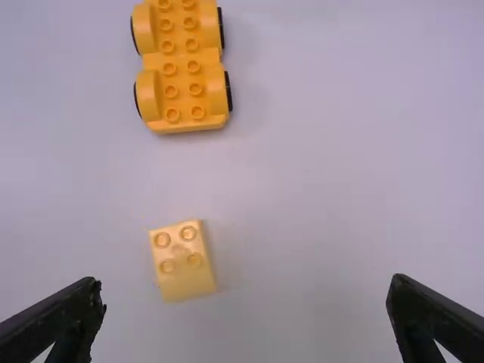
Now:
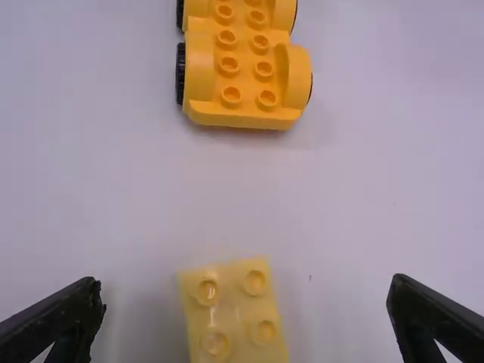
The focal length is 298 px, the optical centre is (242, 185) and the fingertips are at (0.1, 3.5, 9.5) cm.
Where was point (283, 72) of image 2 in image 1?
[206, 90]
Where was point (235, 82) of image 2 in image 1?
[176, 102]
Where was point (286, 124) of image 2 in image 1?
[216, 125]
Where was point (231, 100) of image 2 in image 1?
[171, 118]
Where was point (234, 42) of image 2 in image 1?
[172, 71]
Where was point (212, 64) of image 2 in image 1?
[154, 96]
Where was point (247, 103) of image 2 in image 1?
[185, 117]
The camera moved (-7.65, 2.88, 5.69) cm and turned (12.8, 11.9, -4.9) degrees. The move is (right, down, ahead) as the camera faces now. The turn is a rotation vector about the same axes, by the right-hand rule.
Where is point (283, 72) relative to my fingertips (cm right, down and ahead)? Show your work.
In image 1: (206, 90)
Lens distortion: small
Corrected for the turn = (206, 90) rotated by (-12.8, -11.9, 4.9) degrees = (149, 152)
Parallax in x = 149 - 283 = -134 px
Pixels from centre = 149 - 242 = -93 px
Depth = (focal length * move right - pixels from centre * move ahead) / parallax = (298 * (-7.65) - (-93) * 5.69) / (-134) = (-2279.7 - (-529.17)) / (-134) = -1750.53 / (-134) = 13.1 cm
Right of the camera = (x - centre x) * depth / focal length = (283 - 242) * 13.1 / 298 = 1.8 cm
Down from the camera = (y - centre y) * depth / focal length = (72 - 185) * 13.1 / 298 = -5.0 cm
Offset = (right, down, depth) - fingertips = (1.8, -5.0, 13.1) - (0.1, 3.5, 9.5) = (1.7, -8.5, 3.6) cm
Between the fingers? no
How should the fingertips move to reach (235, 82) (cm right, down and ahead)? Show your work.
In image 1: (176, 102)
Lens distortion: small
Corrected for the turn = (176, 102) rotated by (-12.8, -11.9, 4.9) degrees = (116, 159)
Parallax in x = 116 - 235 = -119 px
Pixels from centre = 116 - 242 = -126 px
Depth = (focal length * move right - pixels from centre * move ahead) / parallax = (298 * (-7.65) - (-126) * 5.69) / (-119) = (-2279.7 - (-716.94)) / (-119) = -1562.76 / (-119) = 13.1 cm
Right of the camera = (x - centre x) * depth / focal length = (235 - 242) * 13.1 / 298 = -0.3 cm
Down from the camera = (y - centre y) * depth / focal length = (82 - 185) * 13.1 / 298 = -4.5 cm
Offset = (right, down, depth) - fingertips = (-0.3, -4.5, 13.1) - (0.1, 3.5, 9.5) = (-0.4, -8.0, 3.6) cm
Between the fingers? no
